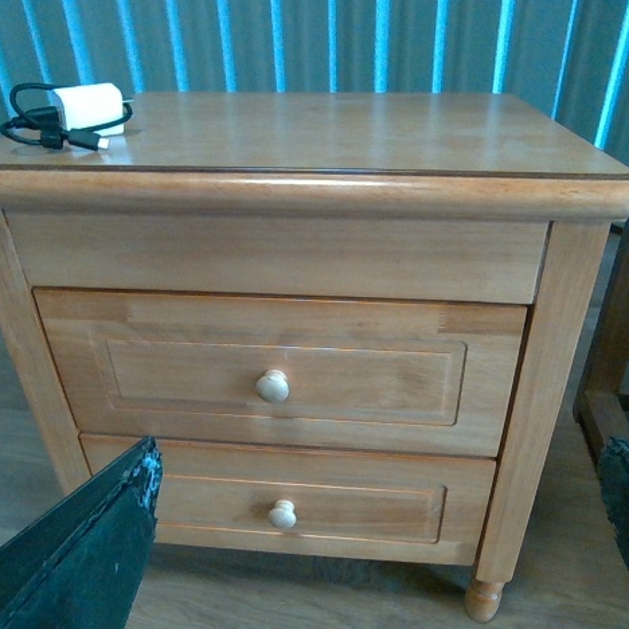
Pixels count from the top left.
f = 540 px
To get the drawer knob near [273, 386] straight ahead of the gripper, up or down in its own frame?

down

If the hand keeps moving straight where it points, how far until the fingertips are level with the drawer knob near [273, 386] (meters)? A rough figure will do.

about 0.25 meters

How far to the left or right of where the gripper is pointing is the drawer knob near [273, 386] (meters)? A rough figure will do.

left 0.05 meters

